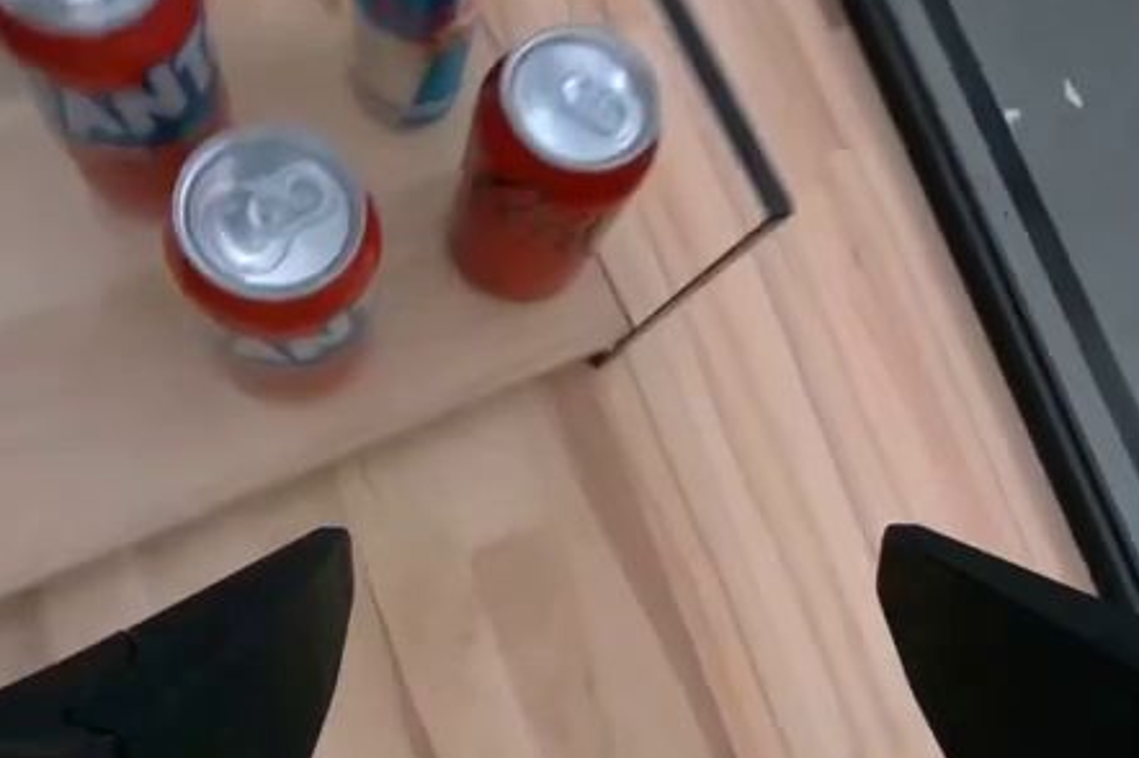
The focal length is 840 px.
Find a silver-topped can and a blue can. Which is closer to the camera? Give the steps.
Silver-topped can: at (277, 228), depth ~ 24.6 cm
Blue can: at (413, 32), depth ~ 32.7 cm
Depths: 24.6 < 32.7
Closer: silver-topped can
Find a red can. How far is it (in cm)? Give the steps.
Pixel: (568, 114)
Opposite edges: (470, 146), (639, 181)
Size in pixels = sqrt((639 - 470)**2 + (181 - 146)**2) = 173 px
Physical size ~ 6.0 cm
Depth = focal length * physical size / size in pixels = 840 * 6.0 / 173 = 29.1 cm
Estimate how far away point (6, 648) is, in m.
0.348
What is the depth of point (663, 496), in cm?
43.4
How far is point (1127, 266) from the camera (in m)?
1.643
